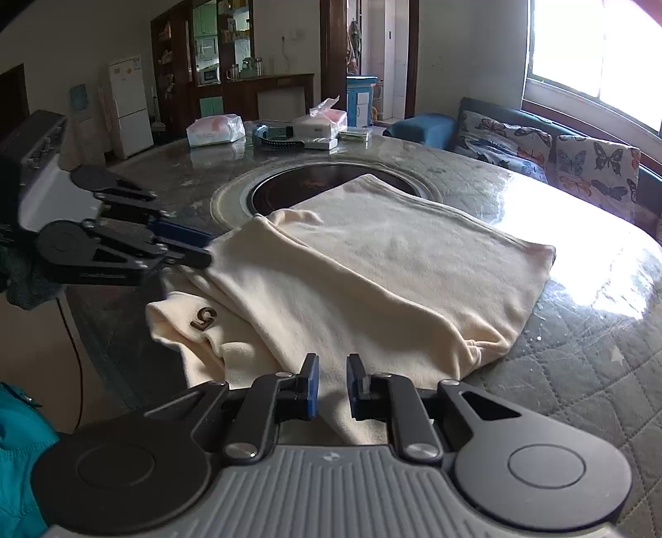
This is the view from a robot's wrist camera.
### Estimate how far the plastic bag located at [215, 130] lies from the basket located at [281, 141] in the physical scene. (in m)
Straight line: 0.21 meters.

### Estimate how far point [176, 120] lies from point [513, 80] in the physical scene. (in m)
Straight line: 4.43 meters.

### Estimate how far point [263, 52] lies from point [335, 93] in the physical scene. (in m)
Straight line: 0.94 meters.

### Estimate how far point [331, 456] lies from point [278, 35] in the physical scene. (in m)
Straight line: 3.27 meters.

